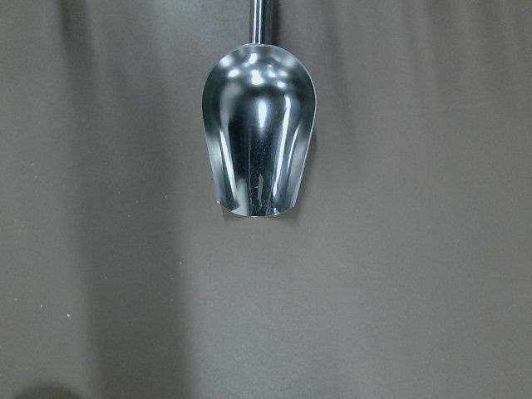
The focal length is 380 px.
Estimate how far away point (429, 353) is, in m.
0.365
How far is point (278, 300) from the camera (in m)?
0.361
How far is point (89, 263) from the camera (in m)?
0.355
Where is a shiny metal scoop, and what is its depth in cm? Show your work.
Location: (259, 93)
Edges: (203, 108), (315, 108)
Size in pixels = 315 - 203 = 112 px
True size ≈ 9.4 cm
Depth = focal length * true size / size in pixels = 380 * 9.4 / 112 = 31.9 cm
